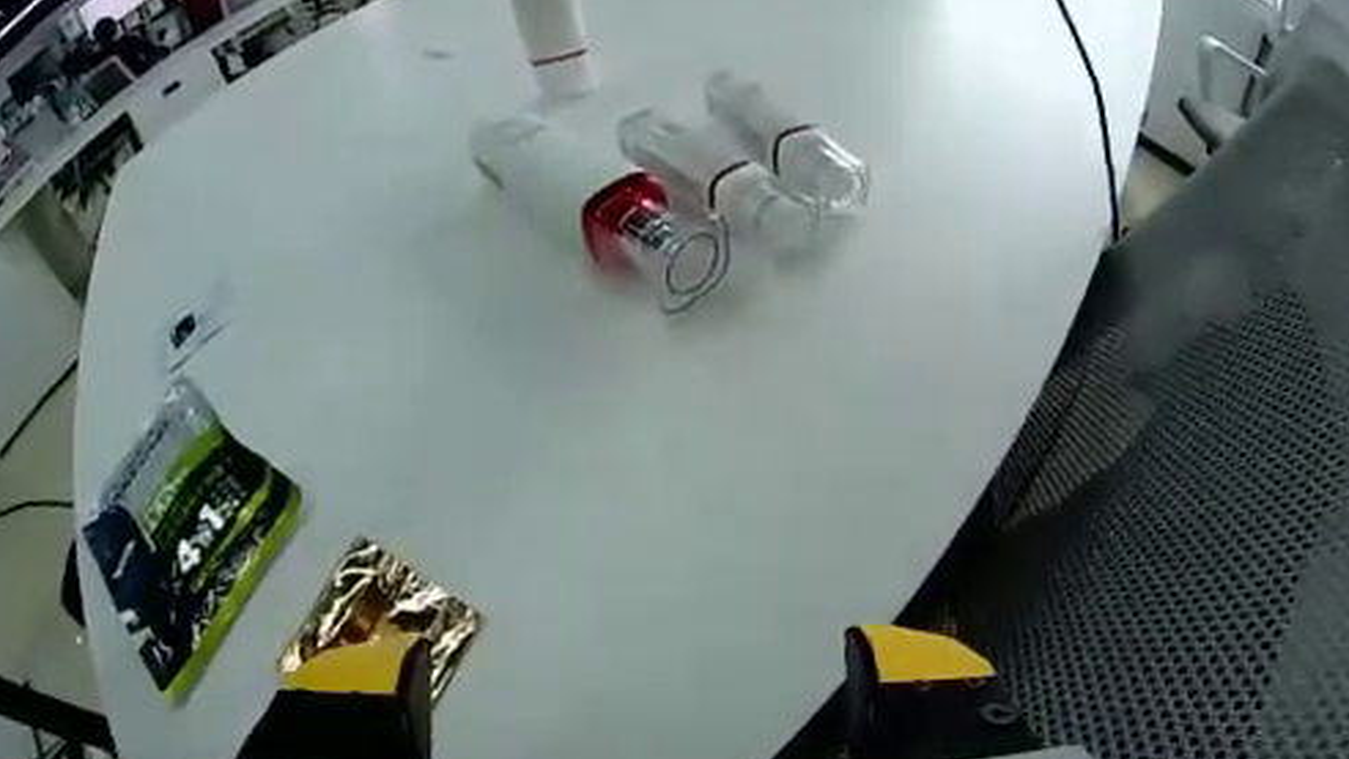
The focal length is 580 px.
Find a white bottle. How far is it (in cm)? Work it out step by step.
Position in the image: (582, 190)
Endpoints: (571, 243), (626, 161)
Size in the image = sqrt((626 - 571)^2 + (243 - 161)^2) = 99 px
Actual size ≈ 4.3 cm
Depth = focal length * actual size / size in the image = 580 * 4.3 / 99 = 25.2 cm
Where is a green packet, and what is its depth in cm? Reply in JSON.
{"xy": [198, 511], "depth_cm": 20.5}
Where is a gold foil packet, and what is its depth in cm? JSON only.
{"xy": [374, 598], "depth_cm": 17.6}
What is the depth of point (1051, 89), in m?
0.332
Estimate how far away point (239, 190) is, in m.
0.409
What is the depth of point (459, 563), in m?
0.181
